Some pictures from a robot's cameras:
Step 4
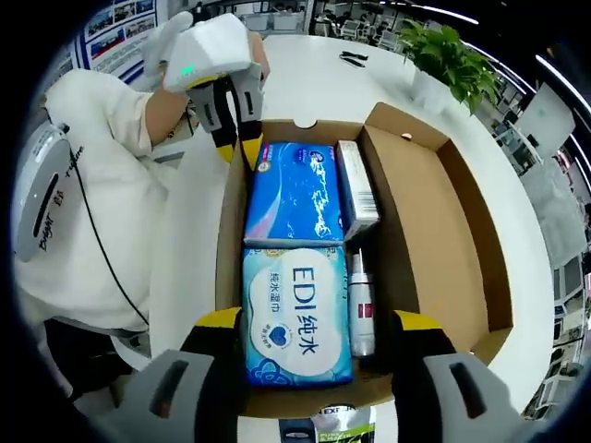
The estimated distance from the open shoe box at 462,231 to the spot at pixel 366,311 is sixteen centimetres.
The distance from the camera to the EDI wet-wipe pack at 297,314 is fifteen centimetres.
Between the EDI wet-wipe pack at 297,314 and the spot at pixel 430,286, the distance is twelve centimetres.
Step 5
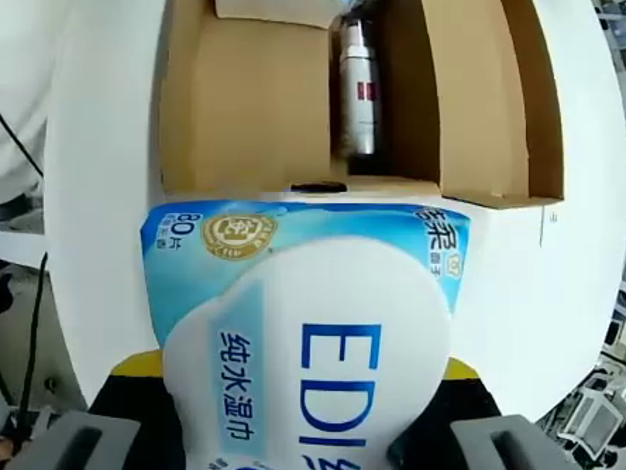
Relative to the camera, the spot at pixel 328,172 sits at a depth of twenty-three centimetres.
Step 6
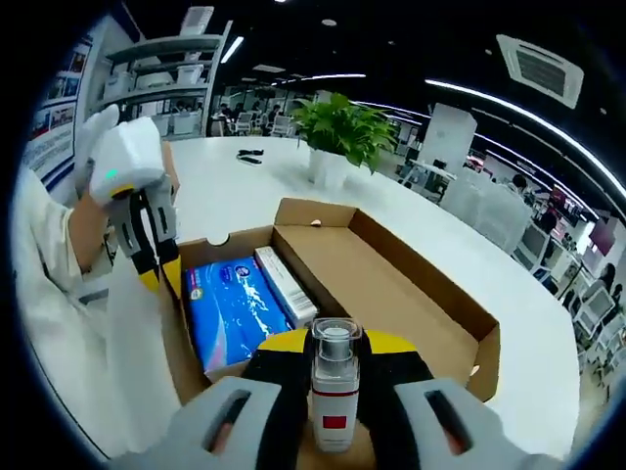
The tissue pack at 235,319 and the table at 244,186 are fifty centimetres apart.
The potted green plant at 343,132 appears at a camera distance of fifty-nine centimetres.
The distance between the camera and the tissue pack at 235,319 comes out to eighteen centimetres.
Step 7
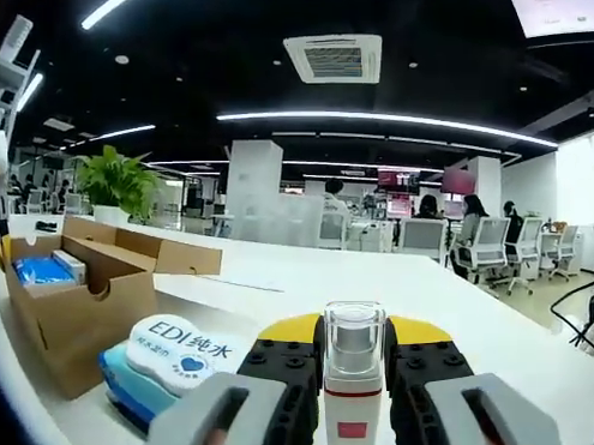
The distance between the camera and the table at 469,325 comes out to thirty centimetres.
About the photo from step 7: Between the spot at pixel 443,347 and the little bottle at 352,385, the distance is four centimetres.
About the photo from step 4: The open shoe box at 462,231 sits twenty centimetres from the camera.
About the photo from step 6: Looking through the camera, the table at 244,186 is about fifty-eight centimetres away.
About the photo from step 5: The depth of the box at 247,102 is twenty-one centimetres.
